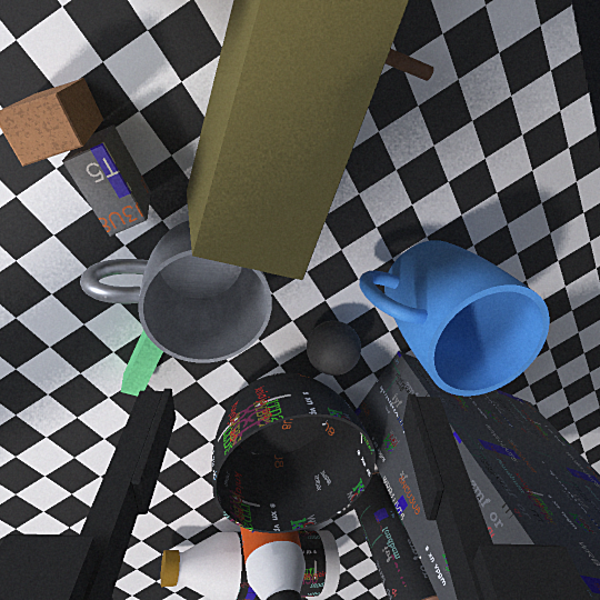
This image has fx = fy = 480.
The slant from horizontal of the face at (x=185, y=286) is 0 degrees.
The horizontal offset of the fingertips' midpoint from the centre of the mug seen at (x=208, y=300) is 5 cm.
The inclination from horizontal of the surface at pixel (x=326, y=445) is 66 degrees.
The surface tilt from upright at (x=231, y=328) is 4 degrees.
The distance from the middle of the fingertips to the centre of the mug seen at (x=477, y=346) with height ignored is 18 cm.
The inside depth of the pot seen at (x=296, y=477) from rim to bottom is 7 cm.
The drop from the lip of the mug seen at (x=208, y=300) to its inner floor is 7 cm.
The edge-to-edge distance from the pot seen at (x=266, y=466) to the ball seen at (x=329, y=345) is 1 cm.
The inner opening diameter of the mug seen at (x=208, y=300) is 7 cm.
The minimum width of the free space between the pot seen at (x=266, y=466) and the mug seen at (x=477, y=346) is 7 cm.
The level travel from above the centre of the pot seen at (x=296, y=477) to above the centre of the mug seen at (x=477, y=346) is 17 cm.
